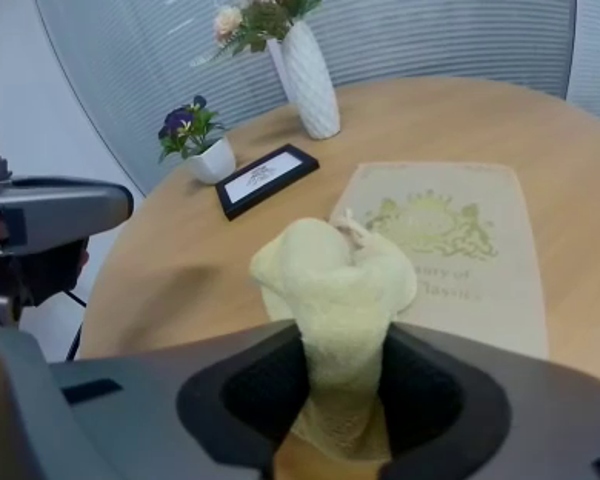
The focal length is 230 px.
Between the spot at (160,257) and the spot at (150,226), which is nearer the lens?
Answer:
the spot at (160,257)
How much larger is the depth of the spot at (259,85) than that of the spot at (285,139)?
Answer:
approx. 25.9 cm
Which is farther from the spot the photo was taken from, the spot at (491,159) or the spot at (237,119)?
Answer:
the spot at (237,119)
How far off is the spot at (191,42) from whoever took this picture?
Answer:
approx. 63.5 cm
